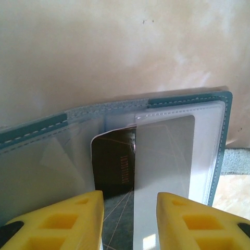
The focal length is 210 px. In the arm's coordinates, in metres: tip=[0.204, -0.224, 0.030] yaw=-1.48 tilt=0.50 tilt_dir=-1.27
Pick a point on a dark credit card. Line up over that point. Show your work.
Dark credit card: at (114, 166)
Where the gripper would land: (123, 192)
Gap right in the picture ~ -0.005 m
Gap up in the picture ~ 0.015 m
Picture right, in the arm's axes = (cos(yaw), sin(yaw)) = (cos(-1.48), sin(-1.48)) = (0.091, -0.996)
Picture up, in the arm's axes = (-sin(yaw), cos(yaw)) = (0.996, 0.091)
Move = gap right * picture right + gap up * picture up = -0.005 * (0.091, -0.996) + 0.015 * (0.996, 0.091) = (0.014, 0.006) m
Target = tip + move = (0.204, -0.224) + (0.014, 0.006) = (0.218, -0.218) m
Distance to move = sqrt(0.014**2 + 0.006**2) = 0.015 m
Lined up before the move (within 0.02 m)? 0.015 < 0.02, so yes
